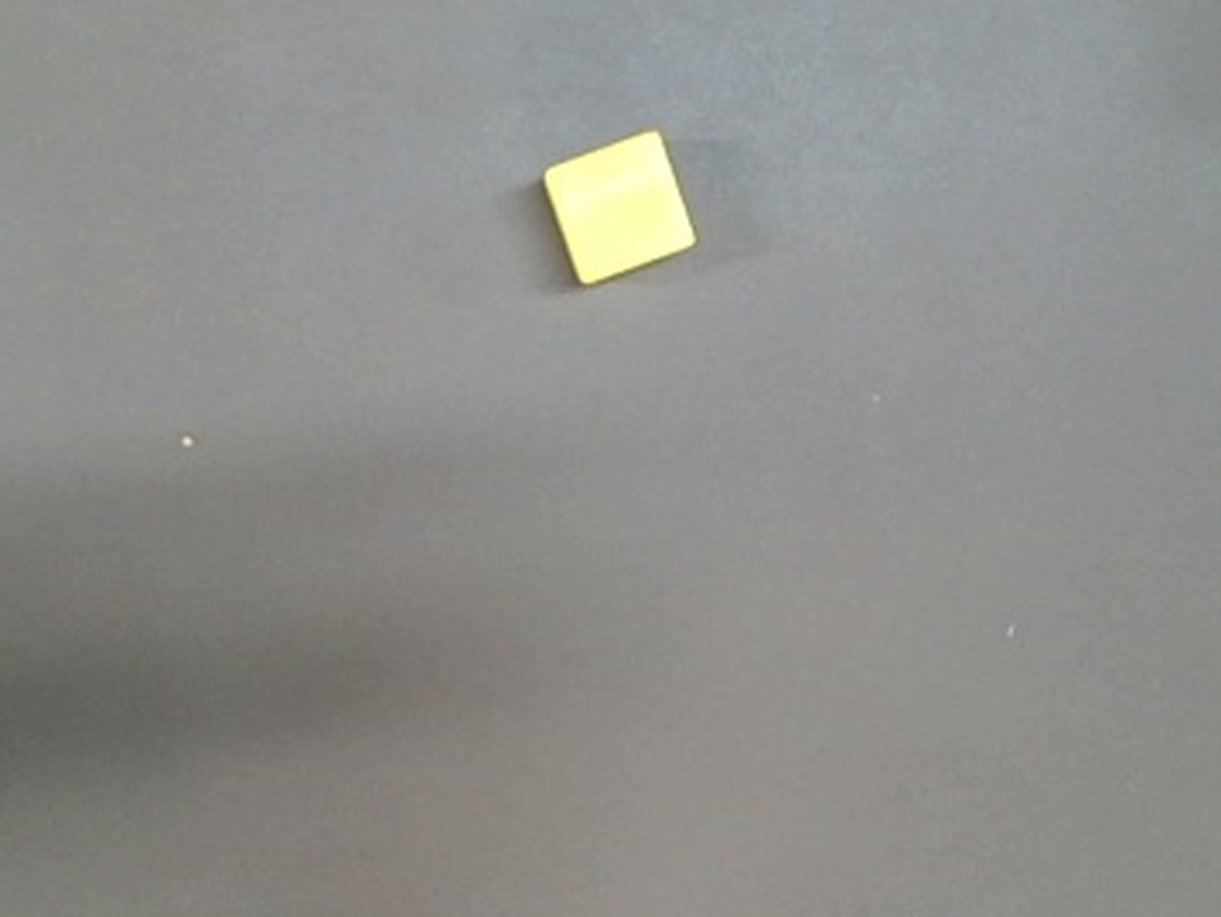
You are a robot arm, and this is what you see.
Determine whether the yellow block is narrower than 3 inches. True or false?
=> true
